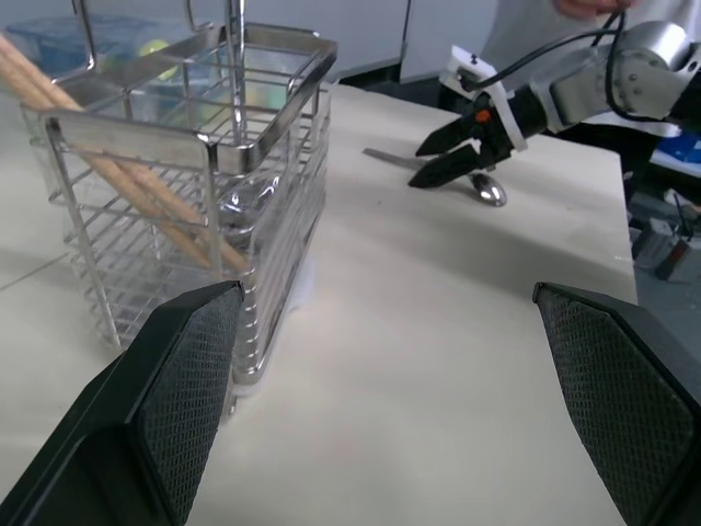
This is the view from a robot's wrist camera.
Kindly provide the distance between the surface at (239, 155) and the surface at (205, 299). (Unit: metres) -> around 0.07 metres
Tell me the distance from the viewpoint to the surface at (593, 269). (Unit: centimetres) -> around 36 centimetres
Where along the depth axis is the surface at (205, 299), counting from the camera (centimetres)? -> around 8 centimetres
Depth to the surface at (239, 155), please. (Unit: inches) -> around 5 inches
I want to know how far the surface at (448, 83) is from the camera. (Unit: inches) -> around 16 inches
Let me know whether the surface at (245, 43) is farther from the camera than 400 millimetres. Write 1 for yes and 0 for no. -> 0
